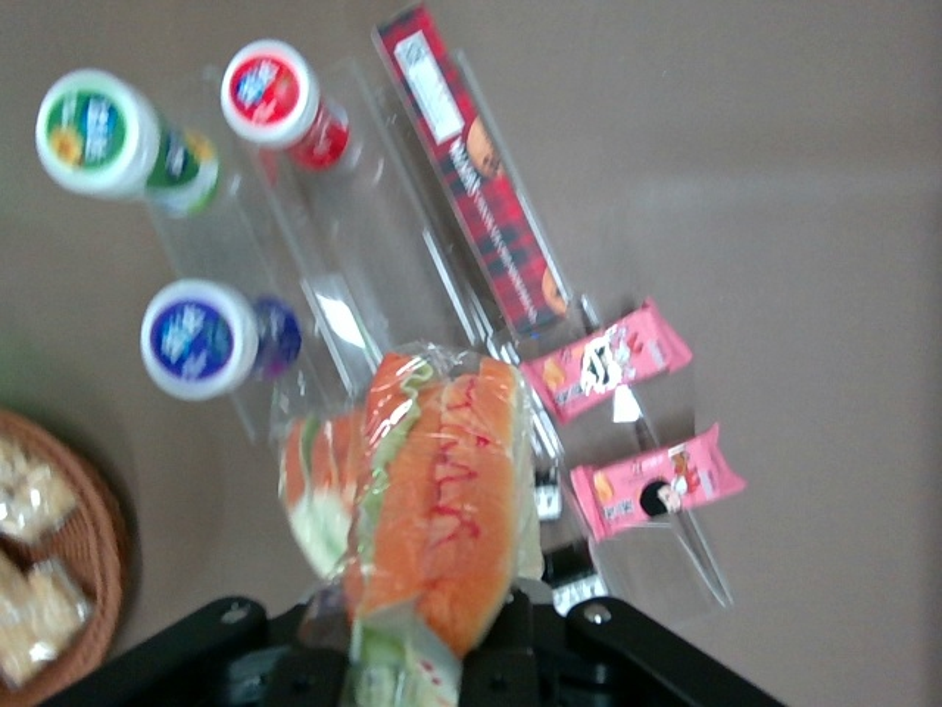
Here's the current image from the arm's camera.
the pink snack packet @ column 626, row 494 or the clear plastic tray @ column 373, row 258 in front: pink snack packet
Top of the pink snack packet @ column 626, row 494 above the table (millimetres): 67
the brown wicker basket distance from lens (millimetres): 494
